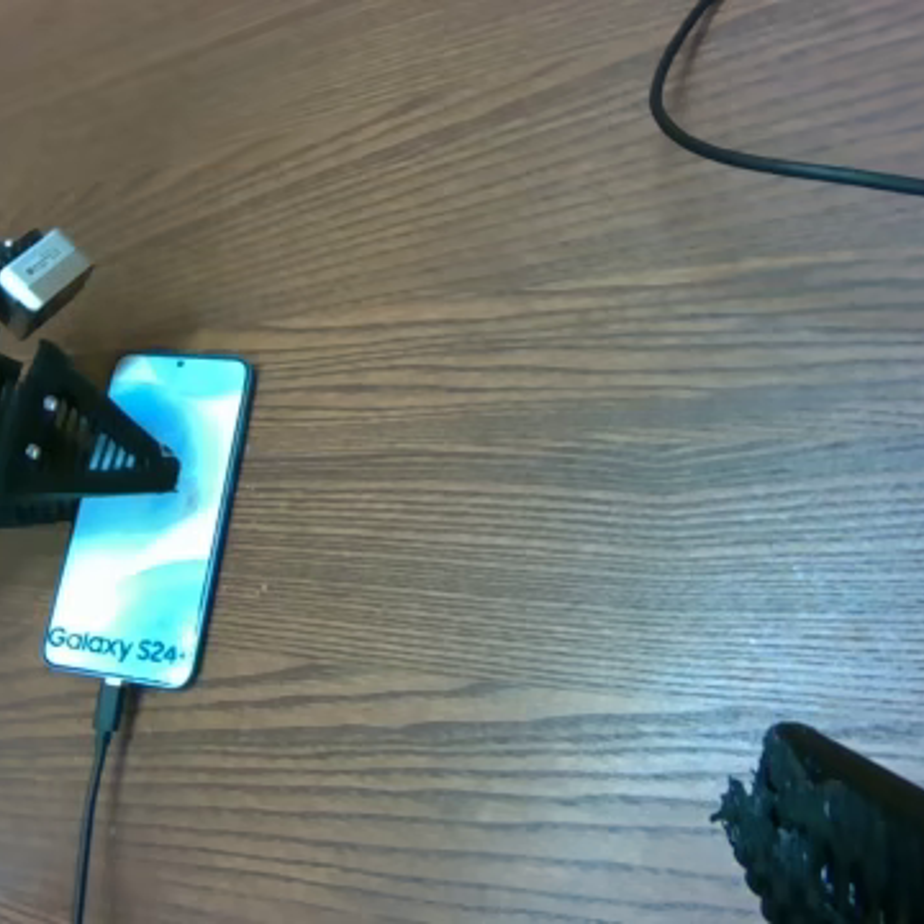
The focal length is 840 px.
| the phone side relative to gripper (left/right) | Left |
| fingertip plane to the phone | 27.3 centimetres |
